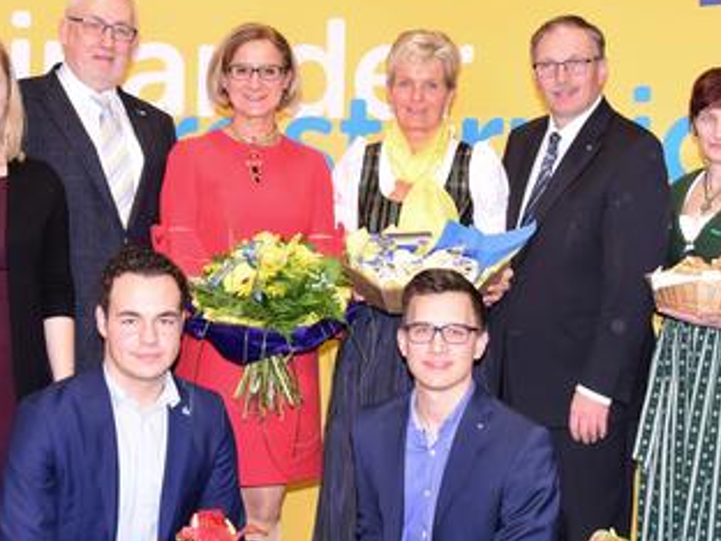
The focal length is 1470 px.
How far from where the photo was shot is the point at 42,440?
3.07 meters

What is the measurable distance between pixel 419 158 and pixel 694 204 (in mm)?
724

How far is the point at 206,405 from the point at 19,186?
25.9 inches

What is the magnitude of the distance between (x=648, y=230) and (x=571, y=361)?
39 cm

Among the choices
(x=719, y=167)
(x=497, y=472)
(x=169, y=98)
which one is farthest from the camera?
(x=169, y=98)

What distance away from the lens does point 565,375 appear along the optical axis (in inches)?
150

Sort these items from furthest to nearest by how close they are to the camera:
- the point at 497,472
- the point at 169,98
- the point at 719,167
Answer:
1. the point at 169,98
2. the point at 719,167
3. the point at 497,472

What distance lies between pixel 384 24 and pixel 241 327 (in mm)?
1861

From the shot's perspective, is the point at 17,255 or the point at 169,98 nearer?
the point at 17,255

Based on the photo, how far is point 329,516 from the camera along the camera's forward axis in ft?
12.3

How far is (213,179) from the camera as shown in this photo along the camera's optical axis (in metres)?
3.92

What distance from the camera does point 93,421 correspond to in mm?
3117

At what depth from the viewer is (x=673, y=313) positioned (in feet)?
11.8

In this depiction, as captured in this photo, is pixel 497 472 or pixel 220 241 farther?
pixel 220 241

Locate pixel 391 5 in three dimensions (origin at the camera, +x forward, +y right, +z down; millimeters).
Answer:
(5122, 109, -923)

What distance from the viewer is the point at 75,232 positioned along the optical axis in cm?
396

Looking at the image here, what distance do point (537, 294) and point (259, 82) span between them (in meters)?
0.93

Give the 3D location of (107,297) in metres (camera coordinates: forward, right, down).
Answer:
(3.15, -0.54, 0.06)

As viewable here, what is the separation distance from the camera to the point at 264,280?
349 centimetres

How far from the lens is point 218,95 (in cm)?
404

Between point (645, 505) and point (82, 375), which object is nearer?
point (82, 375)

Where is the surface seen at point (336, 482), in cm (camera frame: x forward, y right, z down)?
(375, -6, 54)

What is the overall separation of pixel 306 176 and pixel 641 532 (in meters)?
1.29
